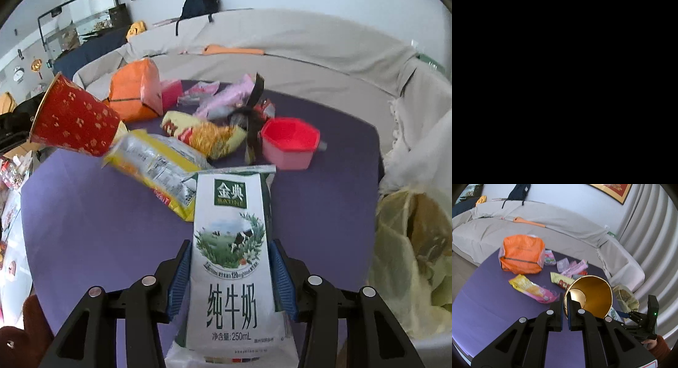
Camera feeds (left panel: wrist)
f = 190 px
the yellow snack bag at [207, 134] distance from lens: 0.214 metres
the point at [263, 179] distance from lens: 0.146 metres
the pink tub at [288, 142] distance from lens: 0.235 metres
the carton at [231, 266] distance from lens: 0.096 metres
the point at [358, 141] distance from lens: 0.241 metres
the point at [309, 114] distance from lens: 0.295 metres
